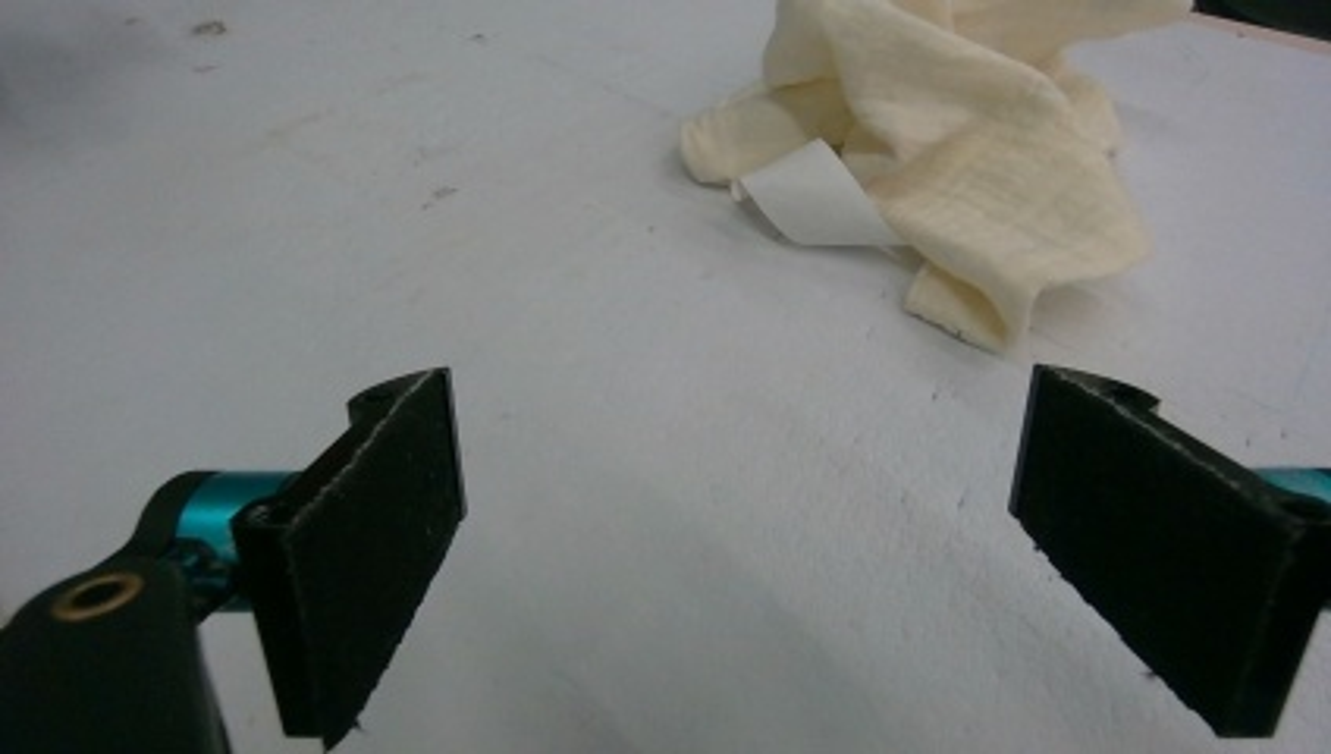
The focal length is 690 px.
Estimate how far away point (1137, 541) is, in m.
0.077
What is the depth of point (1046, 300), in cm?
20.8
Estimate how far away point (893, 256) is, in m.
0.225
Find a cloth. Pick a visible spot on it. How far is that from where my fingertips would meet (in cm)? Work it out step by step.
Where the fingertips would meet: at (718, 416), depth: about 11.2 cm
Cloth: at (955, 142), depth: about 22.0 cm
Ahead = object depth - fingertip depth = 22.0 - 11.2 = 10.8 cm
Right of the fingertips: about 8.6 cm
Down from the fingertips: about -8.2 cm
Distance = sqrt(ahead^2 + right^2 + down^2) = sqrt(10.8^2 + 8.6^2 + (-8.2)^2) = 16.1 cm
